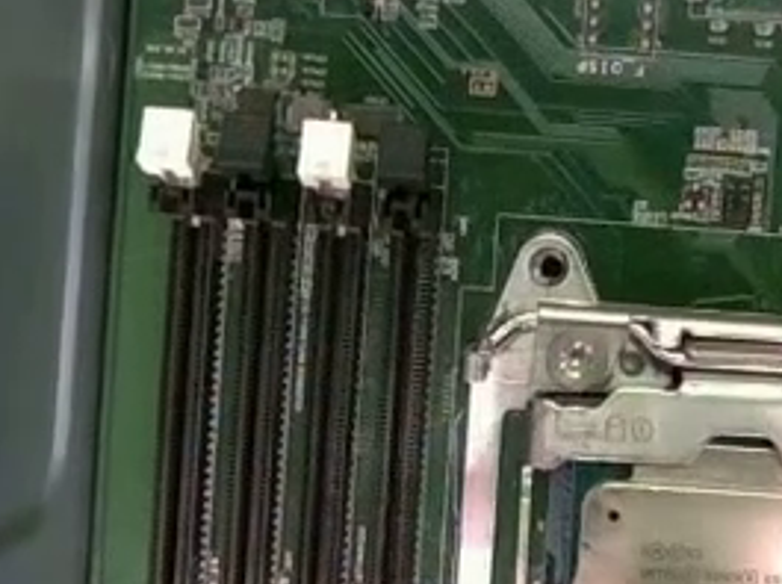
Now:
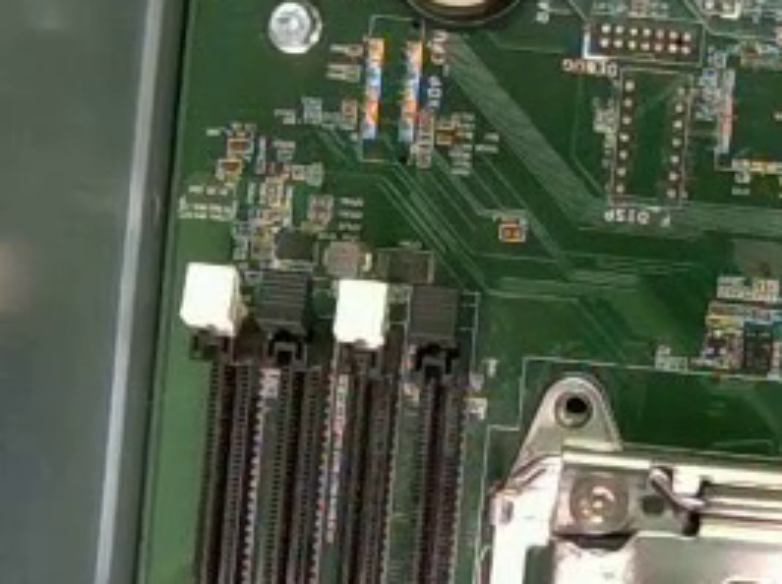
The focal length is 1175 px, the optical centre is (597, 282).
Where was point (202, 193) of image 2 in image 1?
[159, 51]
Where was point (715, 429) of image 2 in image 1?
[695, 285]
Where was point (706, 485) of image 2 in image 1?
[688, 337]
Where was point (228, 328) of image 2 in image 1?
[187, 177]
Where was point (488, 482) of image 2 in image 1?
[462, 344]
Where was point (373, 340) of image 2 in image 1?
[339, 185]
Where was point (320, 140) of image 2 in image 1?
out of view
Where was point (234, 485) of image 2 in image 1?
[197, 350]
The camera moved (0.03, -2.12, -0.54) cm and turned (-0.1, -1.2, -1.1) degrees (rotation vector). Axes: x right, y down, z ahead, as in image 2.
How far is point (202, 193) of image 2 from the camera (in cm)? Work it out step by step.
Match in image 1: (159, 51)
Lens distortion: small
Corrected for the turn = (159, 51) rotated by (0.1, 1.2, 1.1) degrees = (191, 43)
Disparity in y = 43 - 193 = -150 px
Pixels from centre = 43 - 282 = -239 px
Depth = (focal length * move down - pixels from centre * move ahead) / disparity = (1175 * (-2.12) - (-239) * (-0.54)) / (-150) = (-2491 - 129.06) / (-150) = -2620.06 / (-150) = 17.5 cm
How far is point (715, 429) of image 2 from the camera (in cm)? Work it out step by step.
Match in image 1: (695, 285)
Lens distortion: small
Corrected for the turn = (695, 285) rotated by (0.1, 1.2, 1.1) degrees = (720, 285)
Disparity in y = 285 - 429 = -144 px
Pixels from centre = 285 - 282 = 3 px
Depth = (focal length * move down - pixels from centre * move ahead) / disparity = (1175 * (-2.12) - 3 * (-0.54)) / (-144) = (-2491 - (-1.62)) / (-144) = -2489.38 / (-144) = 17.3 cm
